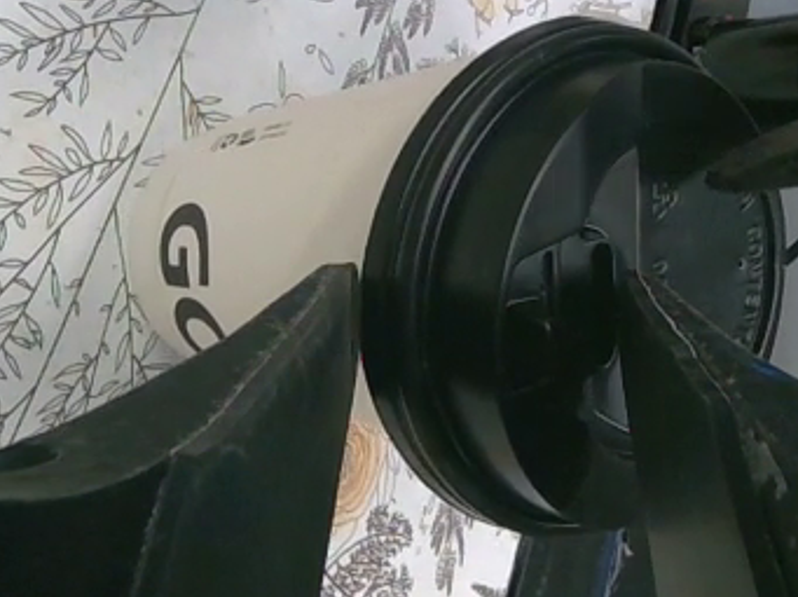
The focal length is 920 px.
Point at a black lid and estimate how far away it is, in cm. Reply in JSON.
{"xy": [544, 181], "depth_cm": 13.5}
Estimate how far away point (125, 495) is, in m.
0.061
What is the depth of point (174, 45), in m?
0.220
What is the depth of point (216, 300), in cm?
18.6
